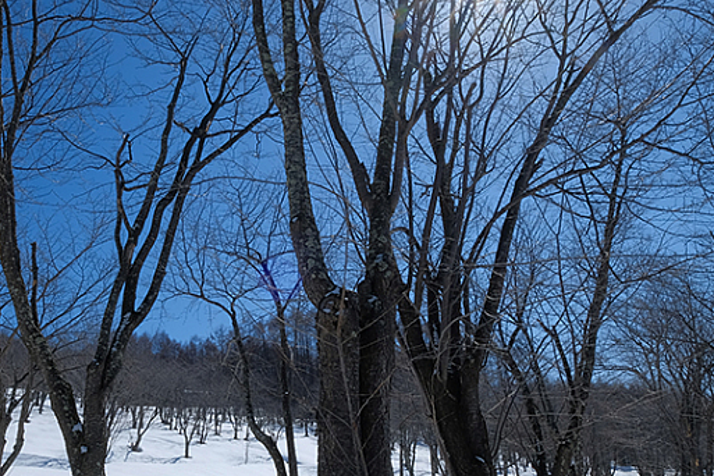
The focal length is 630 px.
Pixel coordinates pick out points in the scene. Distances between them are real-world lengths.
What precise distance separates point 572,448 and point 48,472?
20.5 metres

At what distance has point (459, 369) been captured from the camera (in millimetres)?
6917

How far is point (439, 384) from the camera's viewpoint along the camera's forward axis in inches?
266

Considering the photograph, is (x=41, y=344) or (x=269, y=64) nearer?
(x=269, y=64)

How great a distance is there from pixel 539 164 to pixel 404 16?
2.21 m

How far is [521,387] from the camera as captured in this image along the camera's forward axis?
9.91 meters

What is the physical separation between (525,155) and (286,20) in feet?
9.02

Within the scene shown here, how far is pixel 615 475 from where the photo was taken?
54528 millimetres

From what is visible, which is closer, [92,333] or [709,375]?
[92,333]

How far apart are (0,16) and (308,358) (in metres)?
6.32

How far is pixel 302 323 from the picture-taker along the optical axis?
5.26 metres

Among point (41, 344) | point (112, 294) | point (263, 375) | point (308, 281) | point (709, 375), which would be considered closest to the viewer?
point (308, 281)

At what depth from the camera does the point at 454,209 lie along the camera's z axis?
7024 mm

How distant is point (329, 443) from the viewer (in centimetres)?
415

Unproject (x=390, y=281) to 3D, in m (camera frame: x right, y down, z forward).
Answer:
(0.22, 0.33, 4.55)

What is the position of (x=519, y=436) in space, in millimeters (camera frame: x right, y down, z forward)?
(2910, 3625, 11493)

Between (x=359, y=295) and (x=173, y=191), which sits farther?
(x=173, y=191)

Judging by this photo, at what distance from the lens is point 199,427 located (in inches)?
2060

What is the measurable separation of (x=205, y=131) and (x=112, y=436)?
3061cm

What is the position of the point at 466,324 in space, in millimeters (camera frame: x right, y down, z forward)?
(1178, 970, 6964)

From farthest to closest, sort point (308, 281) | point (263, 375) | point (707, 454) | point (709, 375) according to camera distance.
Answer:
point (707, 454)
point (709, 375)
point (263, 375)
point (308, 281)

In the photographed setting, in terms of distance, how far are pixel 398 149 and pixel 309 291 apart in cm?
126

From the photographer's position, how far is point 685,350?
46.7ft
